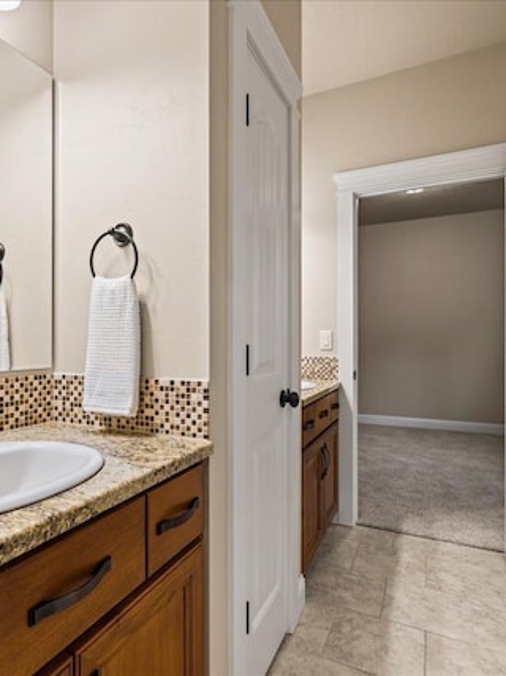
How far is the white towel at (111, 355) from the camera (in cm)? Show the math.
Edges: (115, 277), (110, 416)
Actual span ≈ 37.7 cm
Apparent span = √((115 − 110)² + (416 − 277)²) = 139 px
Focal length ≈ 450 px
Distance from the camera = focal length × actual span ÷ apparent span = 450 × 37.7 ÷ 139 = 122.1 cm
